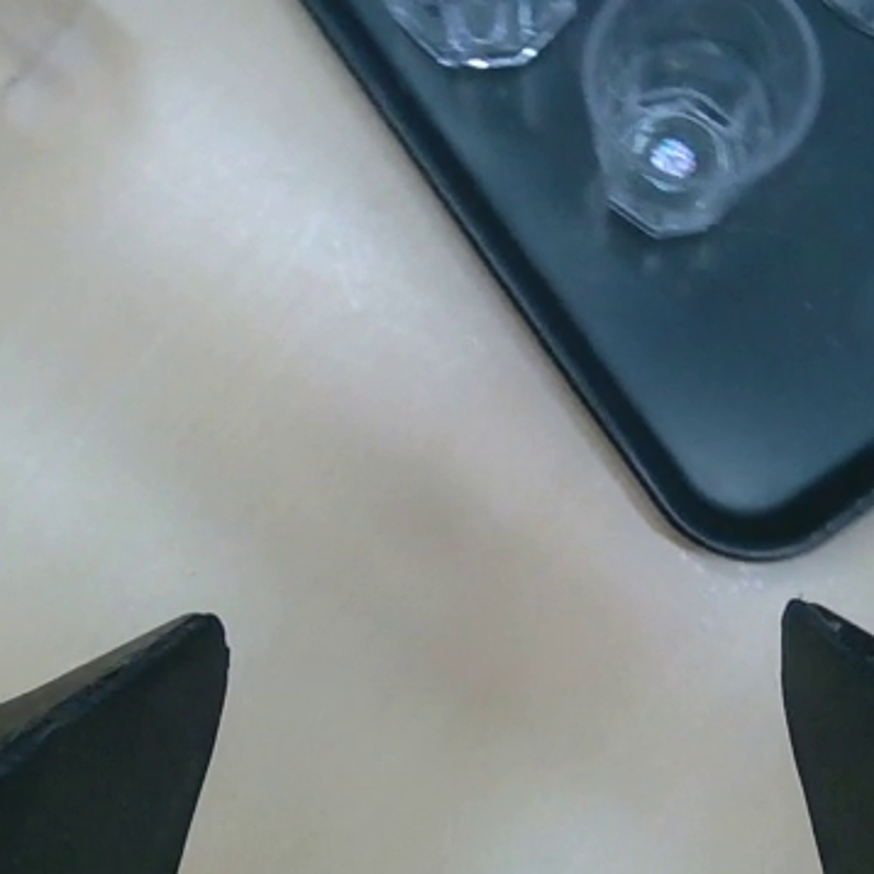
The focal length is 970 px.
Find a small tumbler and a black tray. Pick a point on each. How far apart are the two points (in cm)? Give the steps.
Small tumbler: pixel (701, 57), depth ≈ 32.9 cm
Black tray: pixel (777, 364), depth ≈ 32.7 cm
Offset in the image plane ≈ 10.9 cm
Depth offset = 32.9 - 32.7 = 0.2 cm
Distance = sqrt(offset in the image plane^2 + depth offset^2) = sqrt(10.9^2 + 0.2^2) = 10.9 cm
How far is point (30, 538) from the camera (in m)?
0.331
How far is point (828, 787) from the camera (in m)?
0.125
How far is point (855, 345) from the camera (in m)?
0.327
